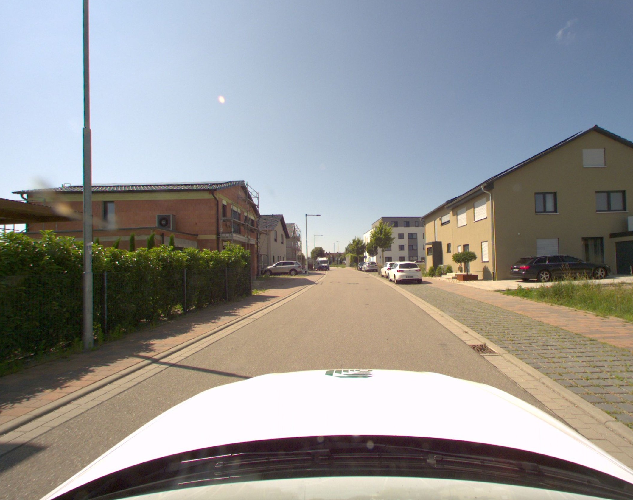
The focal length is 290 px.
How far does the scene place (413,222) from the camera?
7025cm

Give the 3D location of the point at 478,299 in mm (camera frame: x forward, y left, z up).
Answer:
(10003, -5955, -1798)

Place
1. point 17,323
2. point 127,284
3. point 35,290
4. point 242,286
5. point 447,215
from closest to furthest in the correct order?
1. point 17,323
2. point 35,290
3. point 127,284
4. point 242,286
5. point 447,215

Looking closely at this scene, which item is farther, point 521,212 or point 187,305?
point 521,212

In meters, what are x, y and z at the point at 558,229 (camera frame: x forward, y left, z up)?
(16.66, -15.18, 1.28)

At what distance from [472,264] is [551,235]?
5163 mm

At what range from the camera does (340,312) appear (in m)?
8.59

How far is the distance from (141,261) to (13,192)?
19.2 metres

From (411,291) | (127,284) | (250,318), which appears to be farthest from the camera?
(411,291)

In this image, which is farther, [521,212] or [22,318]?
[521,212]

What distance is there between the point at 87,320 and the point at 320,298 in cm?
774

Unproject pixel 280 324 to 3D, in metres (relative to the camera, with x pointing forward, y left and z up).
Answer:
(7.16, 0.86, -1.80)

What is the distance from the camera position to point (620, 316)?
606 centimetres

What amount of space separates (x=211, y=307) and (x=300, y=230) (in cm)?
4912

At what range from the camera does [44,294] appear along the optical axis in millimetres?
5117

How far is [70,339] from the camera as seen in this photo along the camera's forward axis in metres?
5.60

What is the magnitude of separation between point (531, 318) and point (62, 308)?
378 inches

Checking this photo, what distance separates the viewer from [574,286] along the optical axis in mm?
8707

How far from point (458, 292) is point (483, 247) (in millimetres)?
8181

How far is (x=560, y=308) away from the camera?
7.54 metres

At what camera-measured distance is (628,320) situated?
18.4 feet

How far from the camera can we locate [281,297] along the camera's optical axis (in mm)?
12319

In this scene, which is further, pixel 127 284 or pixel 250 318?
pixel 250 318
